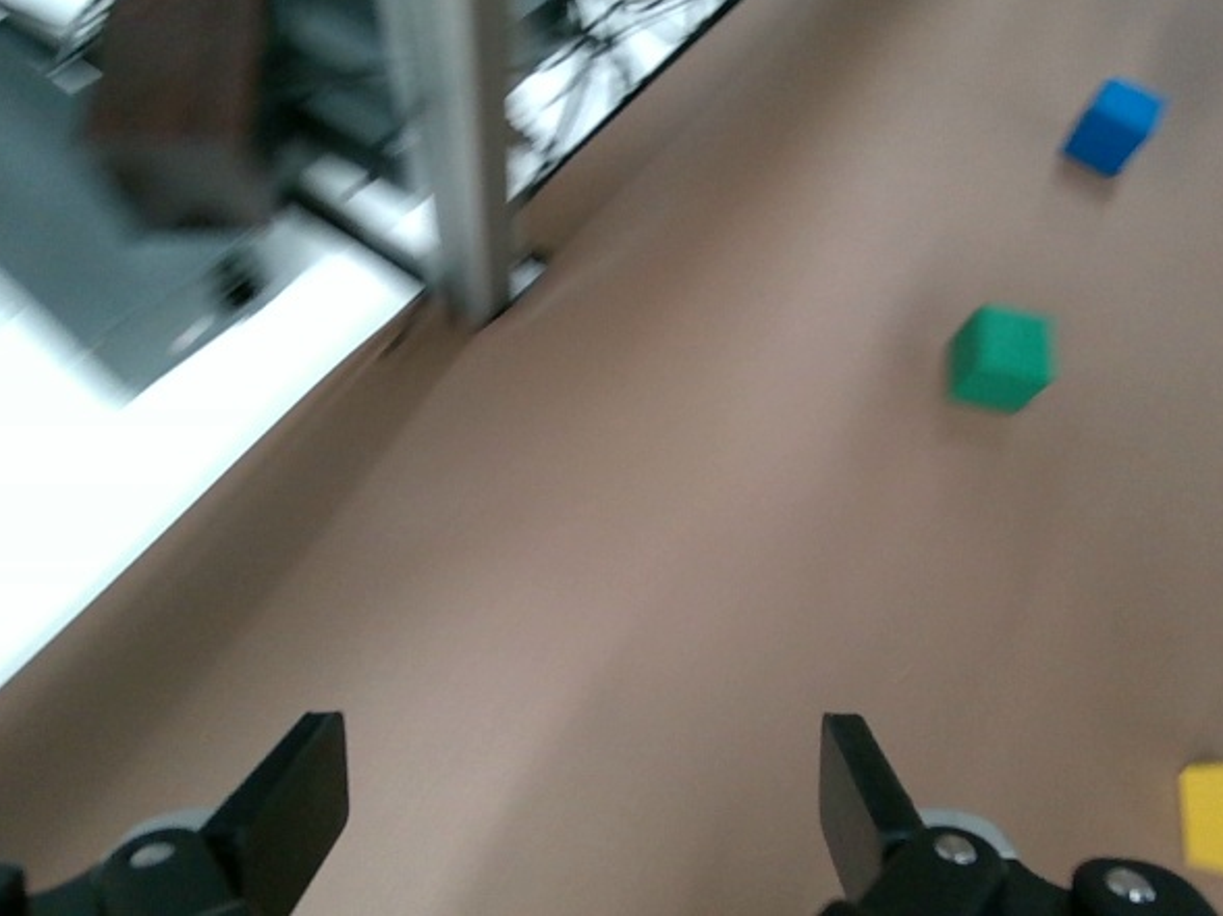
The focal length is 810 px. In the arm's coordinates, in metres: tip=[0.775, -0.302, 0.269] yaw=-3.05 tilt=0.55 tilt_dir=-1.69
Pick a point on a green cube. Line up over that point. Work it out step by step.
Green cube: pixel (1001, 354)
Spot straight below the gripper: (556, 779)
Gap right in the picture ~ 0.281 m
Gap up in the picture ~ 0.249 m
Picture right, in the arm's axes = (cos(yaw), sin(yaw)) = (cos(-3.05), sin(-3.05)) = (-0.996, -0.091)
Picture up, in the arm's axes = (-sin(yaw), cos(yaw)) = (0.091, -0.996)
Move = gap right * picture right + gap up * picture up = 0.281 * (-0.996, -0.091) + 0.249 * (0.091, -0.996) = (-0.257, -0.274) m
Target = tip + move = (0.775, -0.302) + (-0.257, -0.274) = (0.518, -0.576) m
Length of the move = sqrt((-0.257)**2 + (-0.274)**2) = 0.376 m
Already lined up (within 0.02 m)? 0.376 >= 0.02, so no
